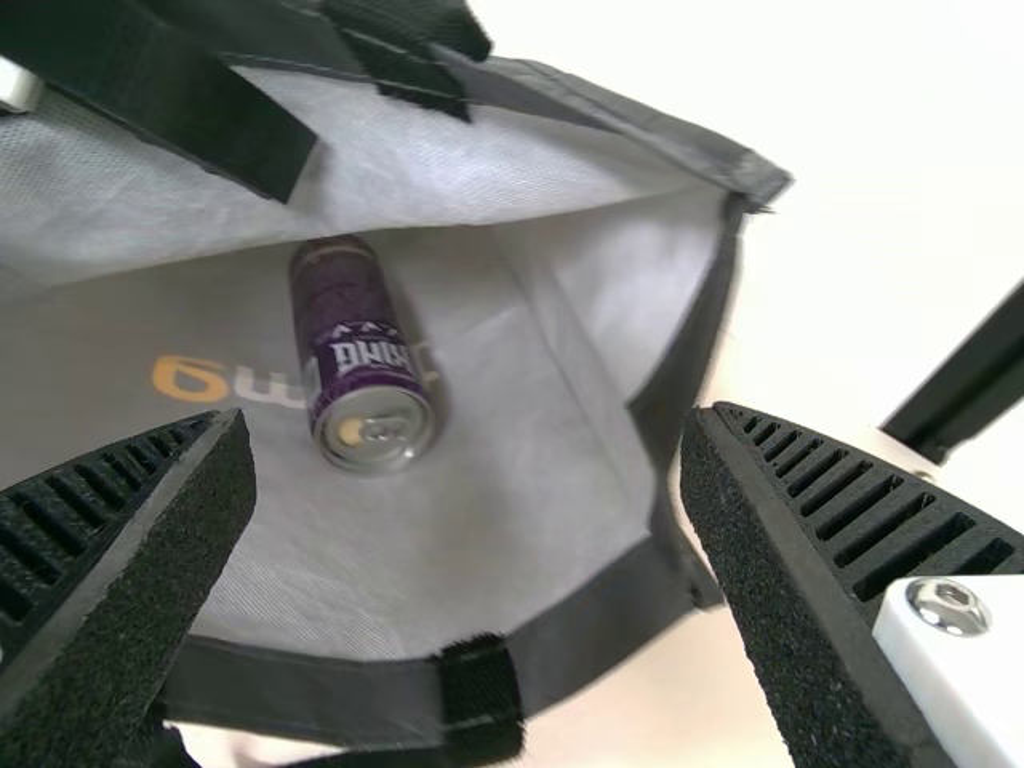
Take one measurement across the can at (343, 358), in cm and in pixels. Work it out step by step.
Physical size ≈ 5.1 cm
Endpoints: (303, 372), (403, 338)
Apparent size = √((403 − 303)² + (372 − 338)²) = 106 px
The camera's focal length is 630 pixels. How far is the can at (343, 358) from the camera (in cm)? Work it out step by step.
Depth = focal length × physical size / apparent size = 630 × 5.1 / 106 = 30.3 cm
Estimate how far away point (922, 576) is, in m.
0.070
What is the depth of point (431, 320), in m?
0.369
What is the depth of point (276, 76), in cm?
16.2
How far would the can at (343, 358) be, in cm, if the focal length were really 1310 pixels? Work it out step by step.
Depth = focal length × physical size / apparent size = 1310 × 5.1 / 106 = 63.0 cm
